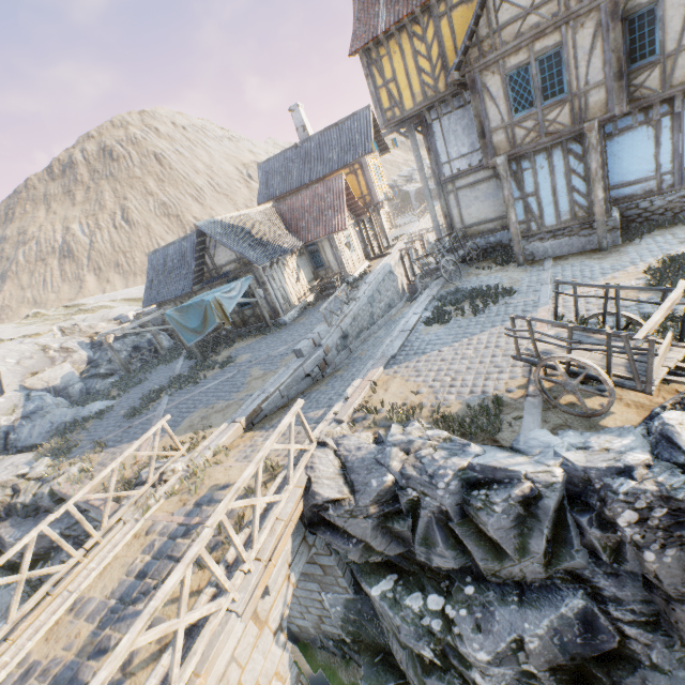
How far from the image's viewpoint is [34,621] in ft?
19.4

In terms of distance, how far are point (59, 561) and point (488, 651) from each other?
41.9ft

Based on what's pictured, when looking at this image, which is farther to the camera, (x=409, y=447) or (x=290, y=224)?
(x=290, y=224)

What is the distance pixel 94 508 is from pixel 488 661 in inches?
374

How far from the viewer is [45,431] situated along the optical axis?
15742mm

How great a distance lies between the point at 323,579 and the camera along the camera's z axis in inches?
318

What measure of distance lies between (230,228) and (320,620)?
17577 mm

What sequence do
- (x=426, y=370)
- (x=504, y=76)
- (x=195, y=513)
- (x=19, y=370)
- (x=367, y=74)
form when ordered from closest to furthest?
(x=195, y=513), (x=426, y=370), (x=504, y=76), (x=367, y=74), (x=19, y=370)

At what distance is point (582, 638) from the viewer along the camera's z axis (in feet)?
16.8

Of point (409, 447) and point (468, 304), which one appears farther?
point (468, 304)

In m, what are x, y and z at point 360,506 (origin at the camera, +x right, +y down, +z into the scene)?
(0.31, 2.90, 6.05)

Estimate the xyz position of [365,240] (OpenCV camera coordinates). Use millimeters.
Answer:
(1799, -7993, 26781)

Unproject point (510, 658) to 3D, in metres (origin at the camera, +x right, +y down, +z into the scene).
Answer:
(2.58, 4.87, 5.27)

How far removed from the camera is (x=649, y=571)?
4.49 meters

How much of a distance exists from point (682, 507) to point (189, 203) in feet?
292

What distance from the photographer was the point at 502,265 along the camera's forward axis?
563 inches

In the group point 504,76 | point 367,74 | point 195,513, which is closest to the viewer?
point 195,513

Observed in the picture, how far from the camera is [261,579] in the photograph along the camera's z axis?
208 inches

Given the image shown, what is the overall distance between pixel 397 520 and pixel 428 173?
63948mm

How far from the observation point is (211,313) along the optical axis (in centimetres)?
1559

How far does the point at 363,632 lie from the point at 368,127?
26509mm

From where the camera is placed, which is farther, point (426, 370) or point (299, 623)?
point (299, 623)

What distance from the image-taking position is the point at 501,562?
17.6 ft
